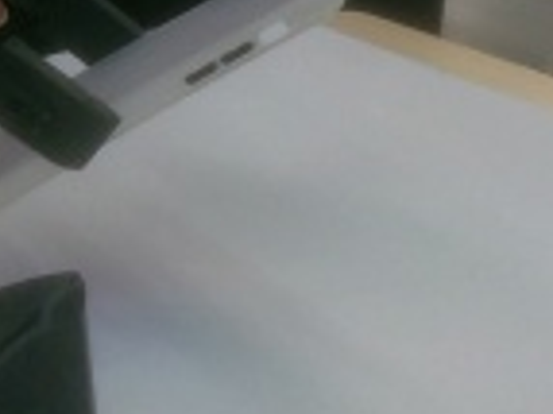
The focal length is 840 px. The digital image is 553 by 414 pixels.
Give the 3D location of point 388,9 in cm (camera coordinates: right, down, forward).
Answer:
(21.8, -37.6, 162.1)

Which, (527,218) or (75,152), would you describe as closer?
(75,152)

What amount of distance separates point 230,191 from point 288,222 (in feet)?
0.141

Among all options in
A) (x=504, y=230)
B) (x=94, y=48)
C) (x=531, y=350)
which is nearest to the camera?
(x=531, y=350)

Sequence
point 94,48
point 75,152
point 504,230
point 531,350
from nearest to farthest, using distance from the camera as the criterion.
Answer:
1. point 75,152
2. point 531,350
3. point 94,48
4. point 504,230

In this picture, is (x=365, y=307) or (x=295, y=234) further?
(x=295, y=234)

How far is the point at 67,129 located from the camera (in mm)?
264

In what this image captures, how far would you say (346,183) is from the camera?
43.0 cm

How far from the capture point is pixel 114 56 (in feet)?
1.074

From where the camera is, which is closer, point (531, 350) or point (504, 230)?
point (531, 350)

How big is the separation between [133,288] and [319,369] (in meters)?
0.093

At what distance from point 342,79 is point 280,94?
4.6 centimetres

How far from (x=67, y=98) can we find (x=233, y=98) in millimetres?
269

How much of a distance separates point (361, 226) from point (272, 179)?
0.064 meters

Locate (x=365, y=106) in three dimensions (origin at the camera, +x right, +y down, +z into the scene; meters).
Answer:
(0.055, -0.061, 0.513)

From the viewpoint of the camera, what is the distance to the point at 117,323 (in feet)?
1.094

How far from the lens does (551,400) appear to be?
283mm

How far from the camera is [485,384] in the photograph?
292mm

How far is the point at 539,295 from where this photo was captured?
338mm

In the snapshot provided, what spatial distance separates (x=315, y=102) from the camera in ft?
1.700

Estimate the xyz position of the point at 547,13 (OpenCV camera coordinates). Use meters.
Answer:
(0.764, -0.543, 2.338)

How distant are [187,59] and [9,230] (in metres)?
0.172

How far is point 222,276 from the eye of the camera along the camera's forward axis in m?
0.360
